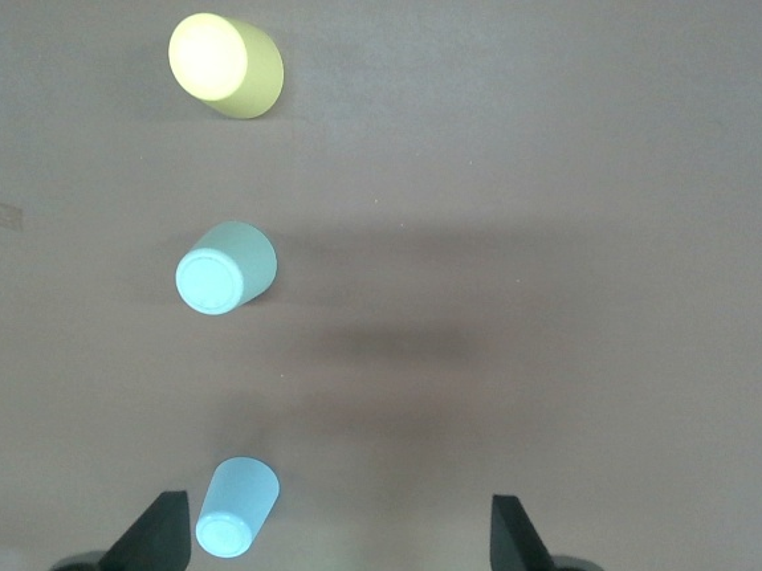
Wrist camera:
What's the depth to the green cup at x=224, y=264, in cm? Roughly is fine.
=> Around 41cm.
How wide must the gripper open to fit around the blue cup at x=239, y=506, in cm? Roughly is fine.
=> Somewhere near 6cm.
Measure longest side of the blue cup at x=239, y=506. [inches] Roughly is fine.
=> Best guess, 4in.
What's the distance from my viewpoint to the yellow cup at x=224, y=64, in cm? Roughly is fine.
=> Maybe 36cm.
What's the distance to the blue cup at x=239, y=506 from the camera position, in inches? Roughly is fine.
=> 20in, roughly.
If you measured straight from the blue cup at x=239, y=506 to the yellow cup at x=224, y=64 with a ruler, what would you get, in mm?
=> About 395mm.
